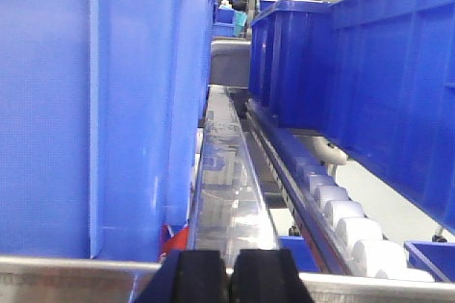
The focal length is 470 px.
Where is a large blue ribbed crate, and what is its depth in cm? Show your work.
Position in the image: (292, 48)
Opposite edges: (289, 126), (294, 1)
Span in the image = sqrt((294 - 289)^2 + (126 - 1)^2) = 125 px
Real span ≈ 16.8 cm
Depth = focal length * real span / span in the image = 470 * 16.8 / 125 = 63.2 cm
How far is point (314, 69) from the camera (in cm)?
63.9
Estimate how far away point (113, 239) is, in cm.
22.8
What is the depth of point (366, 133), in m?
0.445
